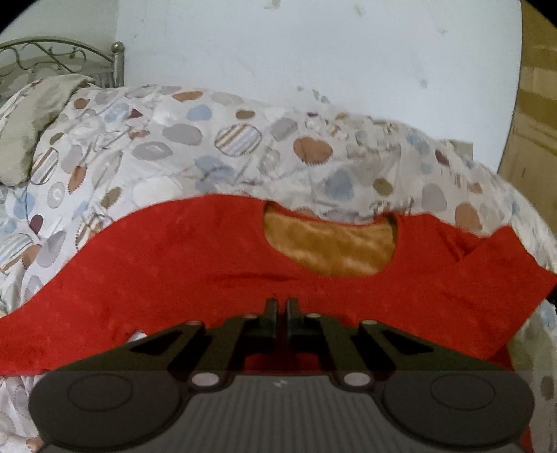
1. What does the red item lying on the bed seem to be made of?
Fabric
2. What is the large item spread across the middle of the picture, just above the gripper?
A red garment
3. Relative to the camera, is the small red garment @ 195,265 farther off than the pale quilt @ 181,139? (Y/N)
N
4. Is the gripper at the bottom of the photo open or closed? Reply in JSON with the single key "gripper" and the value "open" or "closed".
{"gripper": "closed"}
